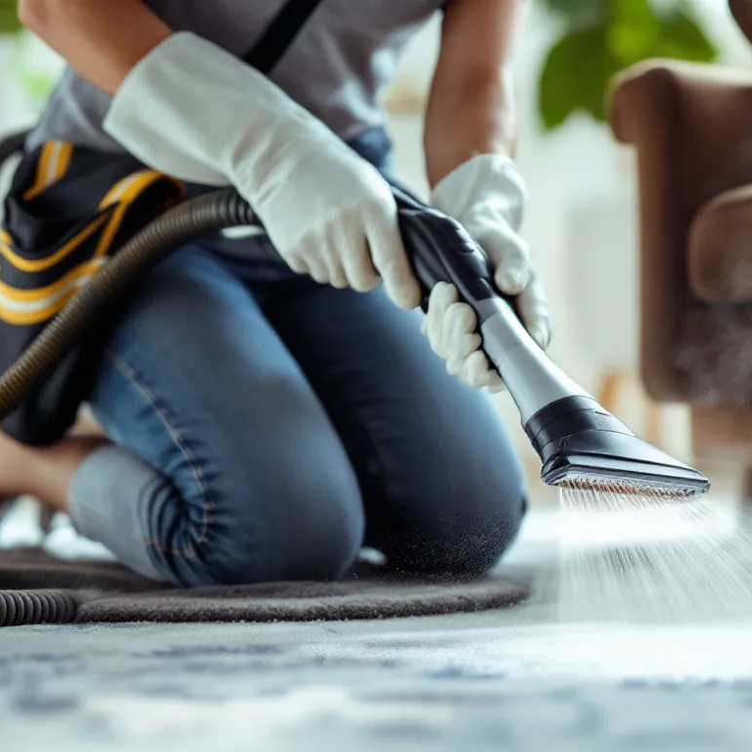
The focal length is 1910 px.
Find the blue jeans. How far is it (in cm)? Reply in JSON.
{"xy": [286, 435], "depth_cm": 179.7}
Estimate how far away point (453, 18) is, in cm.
202.3
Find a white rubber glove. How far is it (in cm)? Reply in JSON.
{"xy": [263, 161], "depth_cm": 172.8}
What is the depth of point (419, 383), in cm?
191.8
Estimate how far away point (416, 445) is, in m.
1.890
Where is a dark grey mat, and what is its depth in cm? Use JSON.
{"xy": [198, 602], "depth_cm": 162.4}
